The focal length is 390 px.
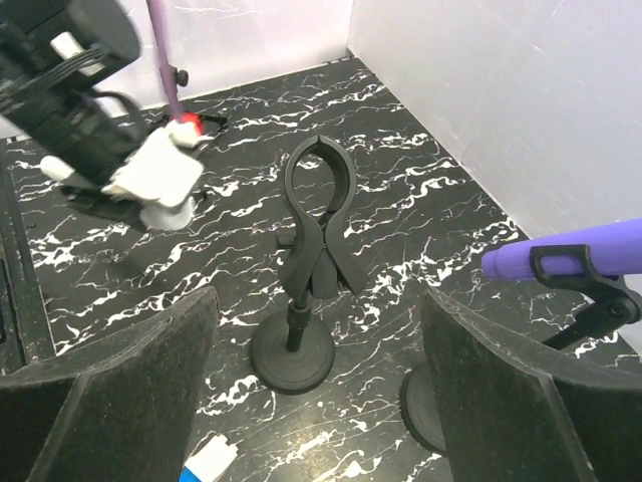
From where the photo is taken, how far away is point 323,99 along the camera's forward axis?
0.796m

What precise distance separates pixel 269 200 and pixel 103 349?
0.565 m

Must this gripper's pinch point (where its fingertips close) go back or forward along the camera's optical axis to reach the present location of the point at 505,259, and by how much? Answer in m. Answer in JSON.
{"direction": "forward", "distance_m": 0.167}

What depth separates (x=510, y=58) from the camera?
588mm

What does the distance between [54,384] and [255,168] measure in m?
0.638

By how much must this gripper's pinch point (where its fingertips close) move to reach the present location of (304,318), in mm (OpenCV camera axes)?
(-16, 55, 250)

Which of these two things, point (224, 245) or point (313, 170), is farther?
point (313, 170)

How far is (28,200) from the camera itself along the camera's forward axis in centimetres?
58.8

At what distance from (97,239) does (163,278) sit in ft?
0.391

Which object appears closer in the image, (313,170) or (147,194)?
(147,194)

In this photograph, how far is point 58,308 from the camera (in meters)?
0.507

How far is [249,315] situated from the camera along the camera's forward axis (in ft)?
1.749

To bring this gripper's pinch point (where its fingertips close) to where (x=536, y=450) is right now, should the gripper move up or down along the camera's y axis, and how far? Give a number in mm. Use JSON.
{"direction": "down", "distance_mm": 17}

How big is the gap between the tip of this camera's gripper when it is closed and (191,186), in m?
0.190

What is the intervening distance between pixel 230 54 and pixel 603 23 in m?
0.618

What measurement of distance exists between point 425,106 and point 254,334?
1.800 feet

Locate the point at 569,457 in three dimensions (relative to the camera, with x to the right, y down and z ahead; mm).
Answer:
(40, 34, 62)

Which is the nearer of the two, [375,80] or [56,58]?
[56,58]

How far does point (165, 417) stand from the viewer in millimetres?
101

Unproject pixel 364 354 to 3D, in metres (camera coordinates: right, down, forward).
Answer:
(0.057, 0.146, 0.523)

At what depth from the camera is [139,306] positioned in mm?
521

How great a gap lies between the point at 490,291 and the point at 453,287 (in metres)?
0.057

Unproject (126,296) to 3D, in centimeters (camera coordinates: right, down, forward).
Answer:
(-26.2, 7.0, 52.6)

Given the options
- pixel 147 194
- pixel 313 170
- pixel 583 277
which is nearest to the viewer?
pixel 583 277

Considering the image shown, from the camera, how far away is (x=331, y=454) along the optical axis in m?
0.454

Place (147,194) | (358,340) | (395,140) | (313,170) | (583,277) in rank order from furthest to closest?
(395,140) → (313,170) → (358,340) → (147,194) → (583,277)

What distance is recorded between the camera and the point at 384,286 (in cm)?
58.2
